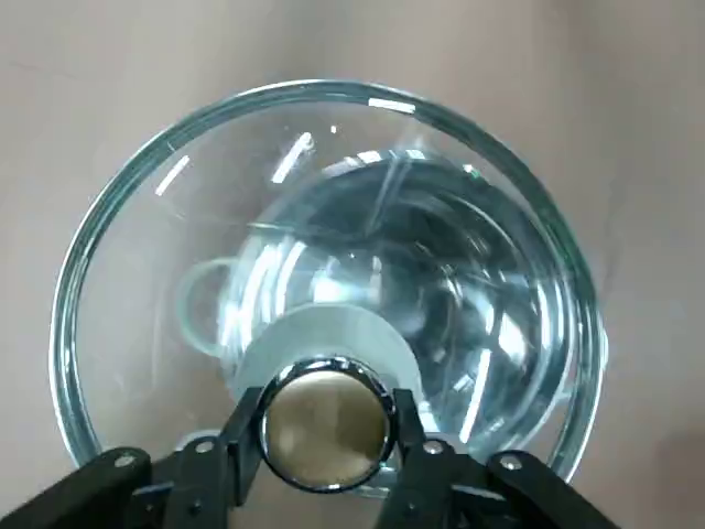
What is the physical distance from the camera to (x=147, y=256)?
337 mm

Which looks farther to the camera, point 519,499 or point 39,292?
point 39,292

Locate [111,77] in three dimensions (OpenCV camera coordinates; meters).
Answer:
(-0.225, -0.179, 0.393)

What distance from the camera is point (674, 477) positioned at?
0.450 m

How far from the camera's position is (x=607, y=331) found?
43.2 centimetres

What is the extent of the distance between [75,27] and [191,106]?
0.406ft

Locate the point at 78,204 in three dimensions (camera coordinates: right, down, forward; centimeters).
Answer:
(-26.1, -6.3, 40.2)

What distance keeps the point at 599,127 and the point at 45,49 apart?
52.6 centimetres

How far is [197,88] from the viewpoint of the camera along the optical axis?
0.397 meters

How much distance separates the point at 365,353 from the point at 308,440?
1.48 inches

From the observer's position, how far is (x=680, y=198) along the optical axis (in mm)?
422

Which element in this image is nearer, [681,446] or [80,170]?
[80,170]

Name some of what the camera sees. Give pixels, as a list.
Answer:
- glass lid (331, 197)

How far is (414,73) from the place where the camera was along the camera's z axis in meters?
0.402

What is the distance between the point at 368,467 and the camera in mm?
129

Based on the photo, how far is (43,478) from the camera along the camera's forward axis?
0.423m

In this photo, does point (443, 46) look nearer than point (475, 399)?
No
